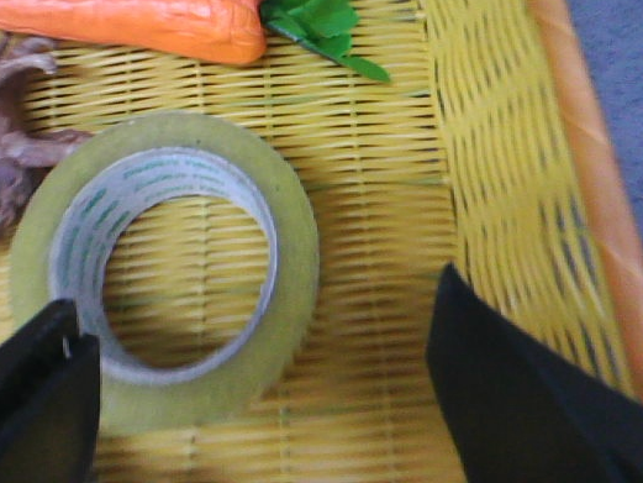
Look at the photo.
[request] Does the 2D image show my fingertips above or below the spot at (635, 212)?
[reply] below
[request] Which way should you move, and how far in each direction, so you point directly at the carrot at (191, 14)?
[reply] left 2.8 cm; up 4.2 cm
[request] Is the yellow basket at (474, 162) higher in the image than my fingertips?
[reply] yes
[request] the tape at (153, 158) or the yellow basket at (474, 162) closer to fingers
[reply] the tape
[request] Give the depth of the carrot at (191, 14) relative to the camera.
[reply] 26.3 cm
